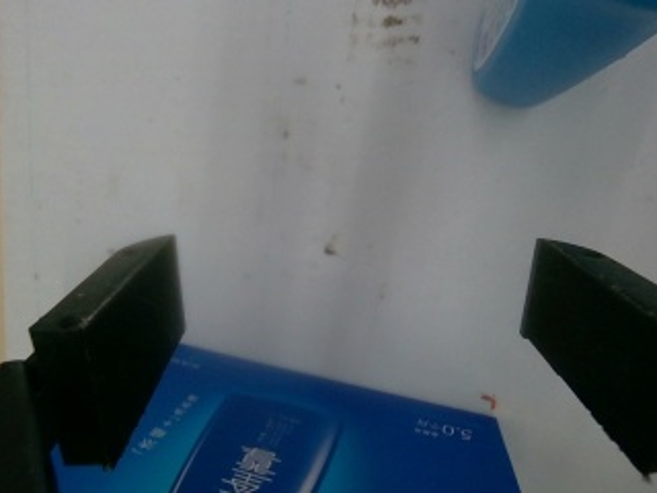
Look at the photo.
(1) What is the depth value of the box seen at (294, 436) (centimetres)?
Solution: It's roughly 23 cm from the lens.
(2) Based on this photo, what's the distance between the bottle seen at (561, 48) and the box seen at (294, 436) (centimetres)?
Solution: Roughly 20 cm.
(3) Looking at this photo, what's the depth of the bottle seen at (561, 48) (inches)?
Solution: Its depth is about 6 in.
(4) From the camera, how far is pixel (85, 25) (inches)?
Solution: Pixel (85, 25) sits about 11 in away.
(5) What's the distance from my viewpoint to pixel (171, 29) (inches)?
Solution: I'd say 11 in.
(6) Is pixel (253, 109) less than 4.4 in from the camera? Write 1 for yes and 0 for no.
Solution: 0
